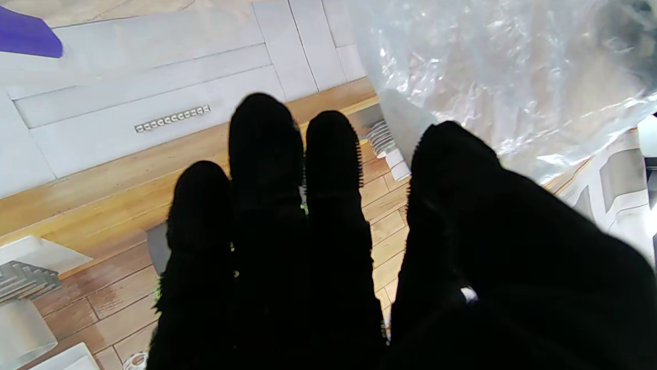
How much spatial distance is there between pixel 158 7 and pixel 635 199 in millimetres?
1211

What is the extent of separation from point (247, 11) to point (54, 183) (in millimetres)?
276

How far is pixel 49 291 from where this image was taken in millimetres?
300

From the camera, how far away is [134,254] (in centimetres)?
33.2

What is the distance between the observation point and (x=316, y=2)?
0.408 meters

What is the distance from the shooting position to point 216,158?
36.8 cm

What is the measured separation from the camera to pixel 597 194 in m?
0.771

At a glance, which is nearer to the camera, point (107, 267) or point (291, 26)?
point (107, 267)

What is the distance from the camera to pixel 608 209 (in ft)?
2.669

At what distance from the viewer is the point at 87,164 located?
0.310 m

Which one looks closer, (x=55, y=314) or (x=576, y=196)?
(x=55, y=314)

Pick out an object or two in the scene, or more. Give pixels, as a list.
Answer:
- film (504,58)

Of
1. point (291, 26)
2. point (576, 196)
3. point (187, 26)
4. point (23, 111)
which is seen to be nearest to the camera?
point (23, 111)

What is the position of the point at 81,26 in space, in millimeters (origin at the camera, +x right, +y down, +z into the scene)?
(-229, -146, 279)

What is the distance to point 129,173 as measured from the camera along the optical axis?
328 millimetres

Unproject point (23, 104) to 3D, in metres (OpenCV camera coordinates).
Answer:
(-0.280, -0.074, 0.278)

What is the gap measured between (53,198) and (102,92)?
4.49 inches

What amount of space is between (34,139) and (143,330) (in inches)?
8.56
